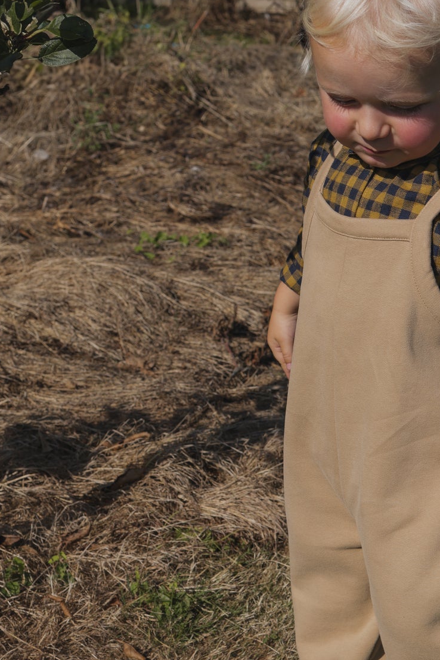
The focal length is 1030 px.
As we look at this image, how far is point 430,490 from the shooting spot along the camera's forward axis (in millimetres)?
1803

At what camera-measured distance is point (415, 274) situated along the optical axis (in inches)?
67.3

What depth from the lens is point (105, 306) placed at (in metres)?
4.17

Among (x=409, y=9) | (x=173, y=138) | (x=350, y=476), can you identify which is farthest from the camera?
(x=173, y=138)

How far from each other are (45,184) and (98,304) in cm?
162

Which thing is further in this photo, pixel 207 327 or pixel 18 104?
pixel 18 104

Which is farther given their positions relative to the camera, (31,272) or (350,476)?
(31,272)

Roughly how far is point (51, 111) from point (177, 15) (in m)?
3.59

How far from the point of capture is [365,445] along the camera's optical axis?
1816mm

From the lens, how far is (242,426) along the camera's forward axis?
3.44 metres

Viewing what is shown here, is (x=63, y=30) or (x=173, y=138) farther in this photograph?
(x=173, y=138)

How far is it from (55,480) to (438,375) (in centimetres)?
160

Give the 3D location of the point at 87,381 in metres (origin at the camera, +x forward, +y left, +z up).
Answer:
(3.72, 0.47, -0.18)

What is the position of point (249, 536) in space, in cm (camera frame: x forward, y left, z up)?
(290, -8, -59)

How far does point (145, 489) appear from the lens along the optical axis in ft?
9.95

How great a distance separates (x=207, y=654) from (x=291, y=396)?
0.87m

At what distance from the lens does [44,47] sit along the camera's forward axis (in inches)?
69.6

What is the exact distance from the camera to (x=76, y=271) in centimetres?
440

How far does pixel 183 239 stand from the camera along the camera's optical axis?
4.91 m

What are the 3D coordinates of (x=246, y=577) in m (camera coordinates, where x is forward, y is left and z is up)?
(2.78, -0.07, -0.67)

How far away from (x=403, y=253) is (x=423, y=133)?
20 cm

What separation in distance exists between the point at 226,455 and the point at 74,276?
1.41 metres

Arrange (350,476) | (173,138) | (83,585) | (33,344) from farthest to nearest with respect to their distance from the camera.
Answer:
1. (173,138)
2. (33,344)
3. (83,585)
4. (350,476)
